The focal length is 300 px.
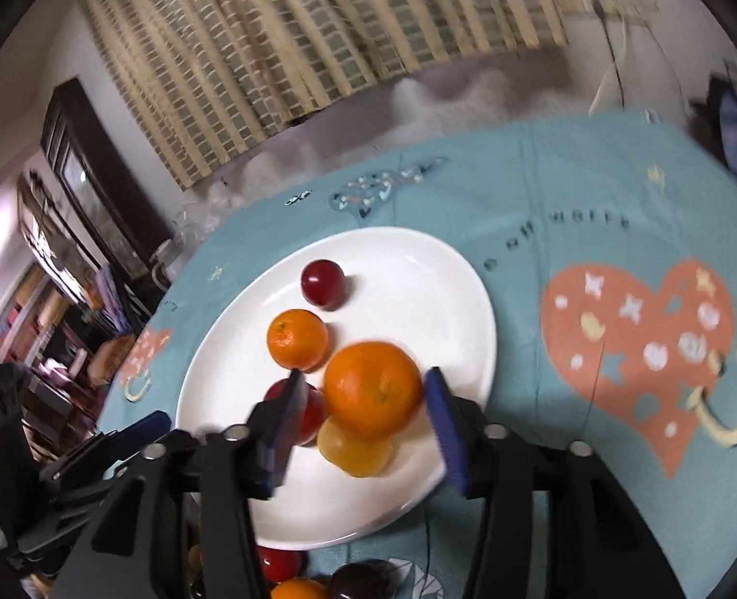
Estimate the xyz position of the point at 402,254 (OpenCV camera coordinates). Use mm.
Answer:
(26, -35, 232)

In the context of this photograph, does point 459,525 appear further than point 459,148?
No

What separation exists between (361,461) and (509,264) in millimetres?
160

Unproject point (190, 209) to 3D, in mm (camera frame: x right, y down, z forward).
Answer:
(-705, -358, 997)

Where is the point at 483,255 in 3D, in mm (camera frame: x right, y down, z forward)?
(86, -33, 211)

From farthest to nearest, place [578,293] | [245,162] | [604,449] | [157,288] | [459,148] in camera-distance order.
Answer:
[157,288] > [245,162] > [459,148] > [578,293] > [604,449]

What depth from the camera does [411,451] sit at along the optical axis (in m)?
0.139

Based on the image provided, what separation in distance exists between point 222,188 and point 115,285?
3.276 ft

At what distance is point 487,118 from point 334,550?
97.6 centimetres

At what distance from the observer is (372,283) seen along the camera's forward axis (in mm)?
244

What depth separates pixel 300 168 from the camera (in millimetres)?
984

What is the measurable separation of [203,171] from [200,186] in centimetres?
23.8

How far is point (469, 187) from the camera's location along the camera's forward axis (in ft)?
0.907

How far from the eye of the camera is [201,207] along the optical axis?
1029 mm

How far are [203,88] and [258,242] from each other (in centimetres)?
84.9

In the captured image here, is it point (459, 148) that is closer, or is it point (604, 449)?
point (604, 449)

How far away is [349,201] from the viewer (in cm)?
36.3

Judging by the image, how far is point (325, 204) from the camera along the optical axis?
40.4 centimetres

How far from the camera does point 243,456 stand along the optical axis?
67 mm

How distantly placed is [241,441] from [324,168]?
40.80 inches

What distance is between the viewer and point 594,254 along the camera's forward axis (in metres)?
0.161

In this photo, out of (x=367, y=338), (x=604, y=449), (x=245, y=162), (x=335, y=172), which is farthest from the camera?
(x=245, y=162)

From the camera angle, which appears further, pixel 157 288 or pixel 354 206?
pixel 157 288
